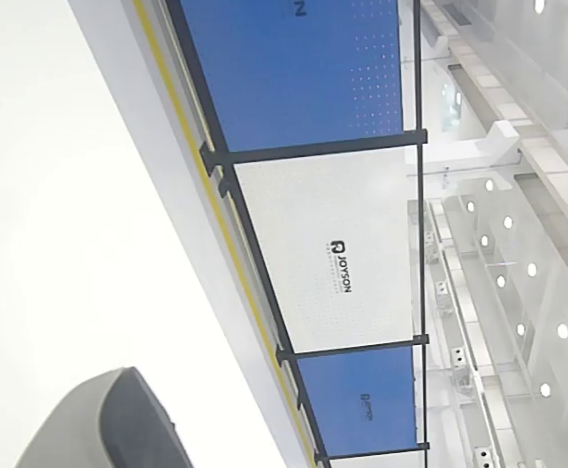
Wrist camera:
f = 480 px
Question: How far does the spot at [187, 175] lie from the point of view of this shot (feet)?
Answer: Approximately 7.2 feet.

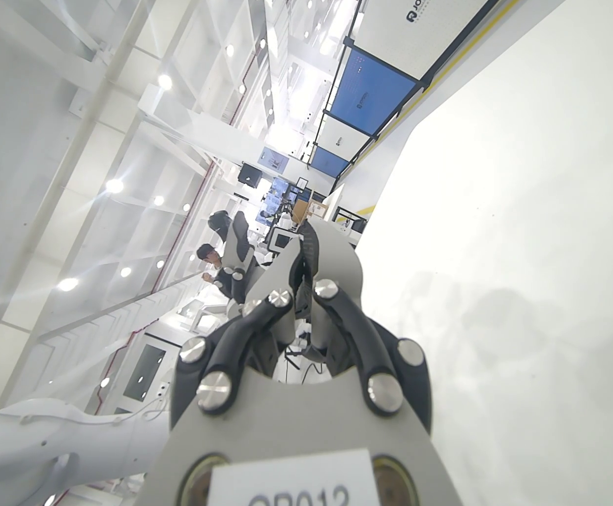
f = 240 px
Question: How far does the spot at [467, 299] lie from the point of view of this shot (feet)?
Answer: Approximately 0.8 feet.

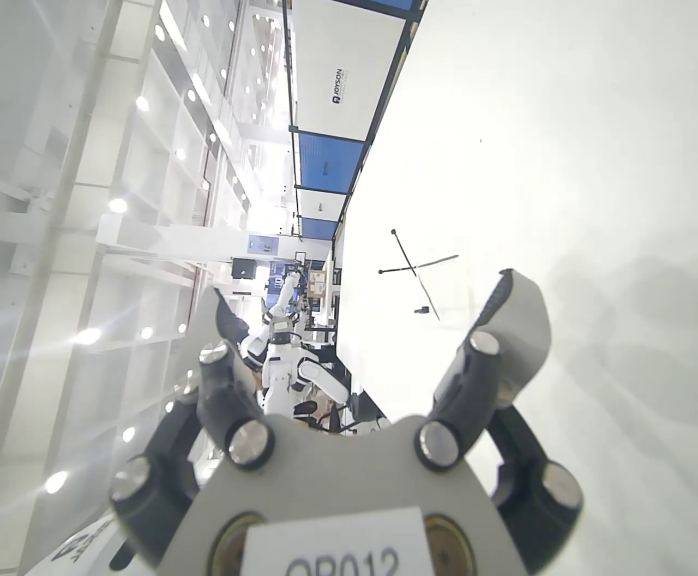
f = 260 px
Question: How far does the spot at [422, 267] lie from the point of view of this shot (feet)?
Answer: Approximately 1.0 feet.

